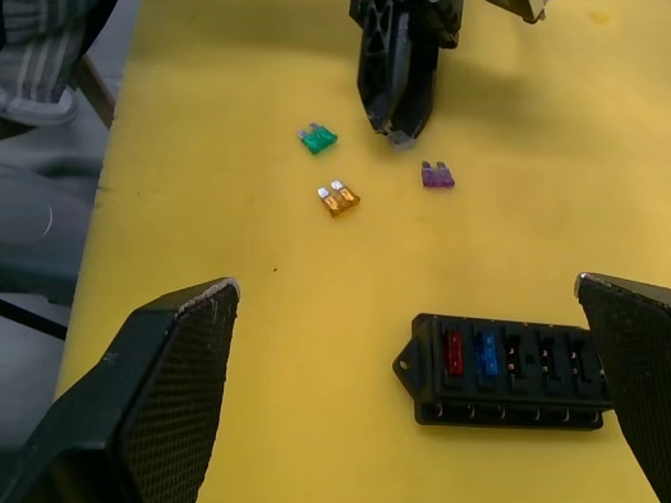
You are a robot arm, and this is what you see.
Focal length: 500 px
**Question:** Tell me how far it is between the spot at (670, 303) and the spot at (404, 81). In cm, please. A rough figure will do. Don't use digits.
**Answer:** Twenty-three centimetres

**Question:** Estimate the camera's range to the spot at (276, 110). In cm, please. A rough figure will do. Don't use digits.
**Answer:** Thirty centimetres

**Question:** Compute the depth of the spot at (404, 81) in camera coordinates. In cm, please. A rough figure will do. Don't use digits.
**Answer:** Twenty-seven centimetres

**Question:** I want the one farther from the camera, the spot at (670, 303) or the spot at (225, 79).
**Answer:** The spot at (225, 79)

**Question:** What's the distance to the spot at (658, 363) from the camera position (cm)? A rough figure will do. Don't use digits.
**Answer:** Seven centimetres

